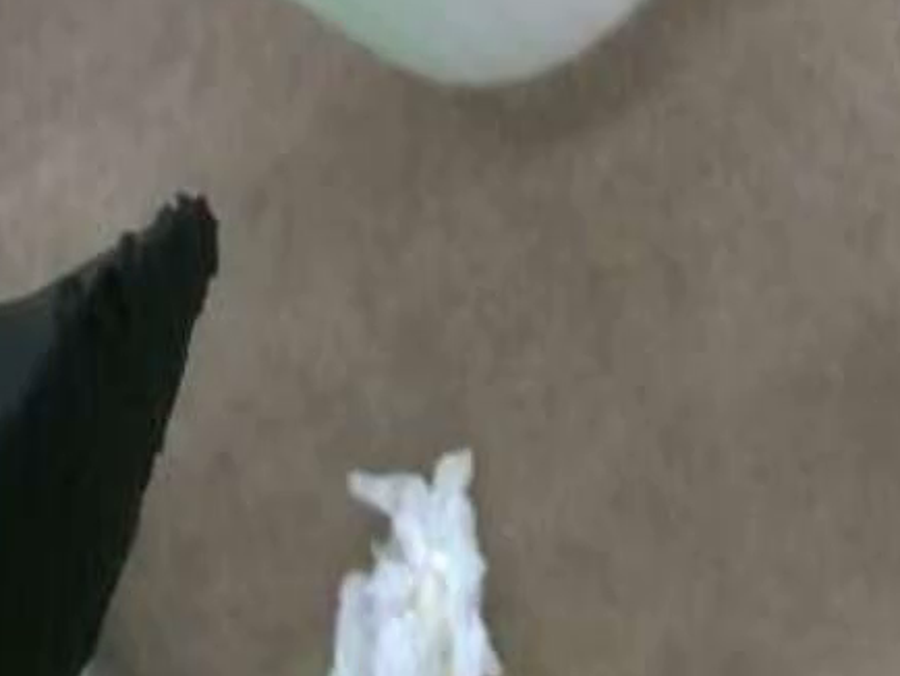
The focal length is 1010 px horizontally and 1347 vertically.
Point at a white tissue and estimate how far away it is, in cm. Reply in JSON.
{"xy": [417, 654], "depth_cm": 40.8}
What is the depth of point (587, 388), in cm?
43.8
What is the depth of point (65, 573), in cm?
8.9
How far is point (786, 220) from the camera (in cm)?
44.5
